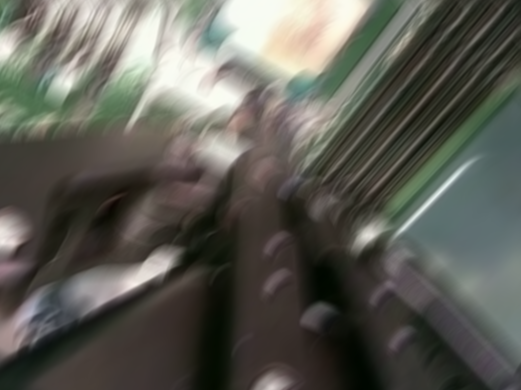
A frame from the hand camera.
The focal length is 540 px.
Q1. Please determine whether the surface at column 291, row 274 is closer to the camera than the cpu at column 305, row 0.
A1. yes

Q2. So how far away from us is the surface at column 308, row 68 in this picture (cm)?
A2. roughly 19.5 centimeters

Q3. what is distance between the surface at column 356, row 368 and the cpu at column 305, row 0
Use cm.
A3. roughly 13.3 centimeters

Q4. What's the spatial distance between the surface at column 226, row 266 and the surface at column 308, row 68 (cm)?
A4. roughly 12.4 centimeters

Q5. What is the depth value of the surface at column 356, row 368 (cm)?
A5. roughly 8.5 centimeters

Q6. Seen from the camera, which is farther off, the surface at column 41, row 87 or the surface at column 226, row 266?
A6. the surface at column 41, row 87

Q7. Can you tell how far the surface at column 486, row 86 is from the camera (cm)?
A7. roughly 20.7 centimeters

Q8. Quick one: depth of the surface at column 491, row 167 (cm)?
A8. roughly 20.8 centimeters

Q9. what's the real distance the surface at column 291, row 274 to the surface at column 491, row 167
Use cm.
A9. roughly 14.6 centimeters

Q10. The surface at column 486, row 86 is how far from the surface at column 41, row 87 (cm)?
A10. roughly 17.0 centimeters

